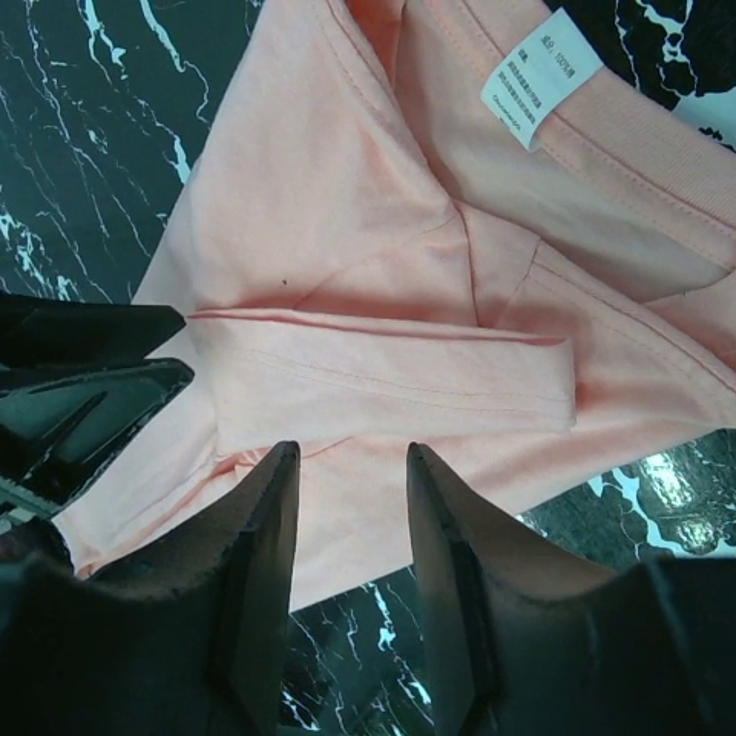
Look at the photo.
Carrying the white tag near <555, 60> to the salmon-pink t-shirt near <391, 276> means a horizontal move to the left in the frame.
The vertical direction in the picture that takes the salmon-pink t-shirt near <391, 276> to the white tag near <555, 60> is up.
